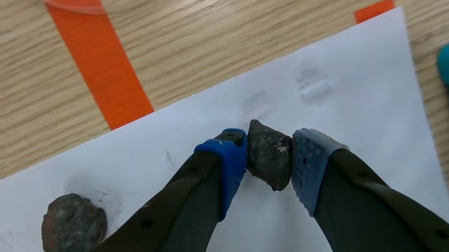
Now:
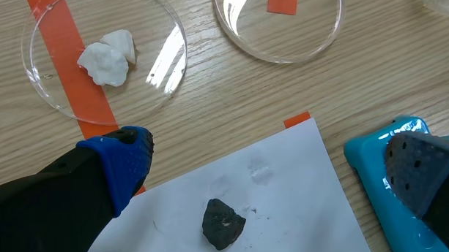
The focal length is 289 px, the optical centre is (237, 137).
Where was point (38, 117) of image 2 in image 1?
out of view
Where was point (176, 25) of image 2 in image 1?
out of view
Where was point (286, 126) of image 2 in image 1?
[357, 19]
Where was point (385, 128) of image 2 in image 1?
out of view
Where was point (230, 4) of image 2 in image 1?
out of view
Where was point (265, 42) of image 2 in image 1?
out of view
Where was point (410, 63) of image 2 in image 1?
out of view
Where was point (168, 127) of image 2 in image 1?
[182, 18]
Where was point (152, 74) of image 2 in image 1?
out of view
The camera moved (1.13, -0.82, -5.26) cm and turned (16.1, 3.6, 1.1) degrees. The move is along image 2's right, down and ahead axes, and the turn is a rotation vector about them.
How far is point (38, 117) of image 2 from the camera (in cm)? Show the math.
In image 1: out of view, so can't triangulate
Depth by eye ≈ 16.6 cm
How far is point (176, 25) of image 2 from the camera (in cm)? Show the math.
In image 1: out of view, so can't triangulate
Depth by eye ≈ 18.7 cm
